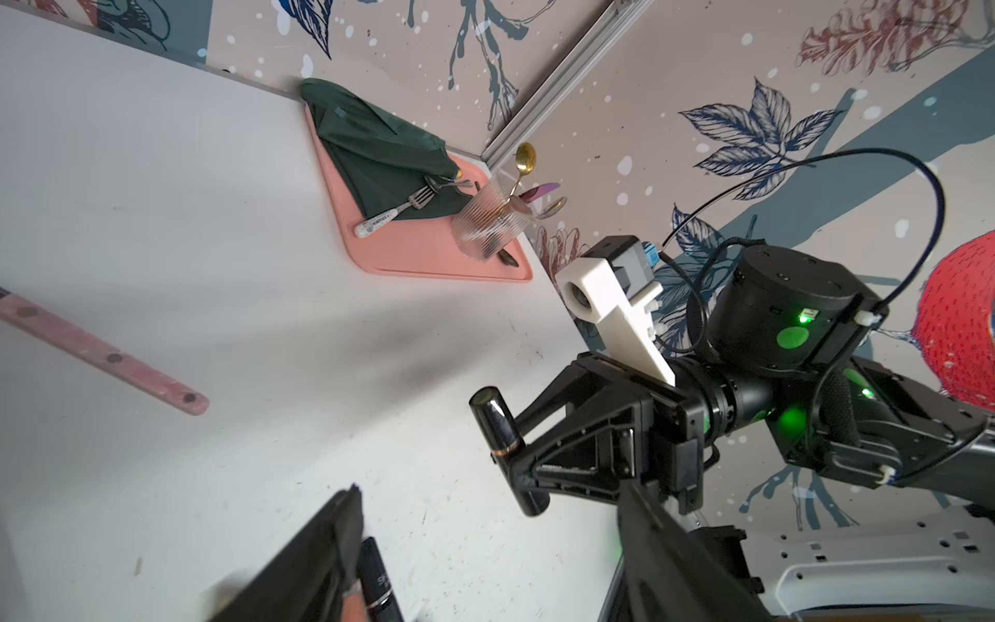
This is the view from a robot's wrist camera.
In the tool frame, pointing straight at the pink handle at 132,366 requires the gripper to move down.
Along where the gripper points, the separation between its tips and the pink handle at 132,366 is 12 cm.
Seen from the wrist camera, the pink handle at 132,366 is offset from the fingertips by 23 cm to the left.
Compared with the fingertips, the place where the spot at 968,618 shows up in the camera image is lower.
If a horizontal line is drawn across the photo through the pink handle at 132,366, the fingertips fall below it.
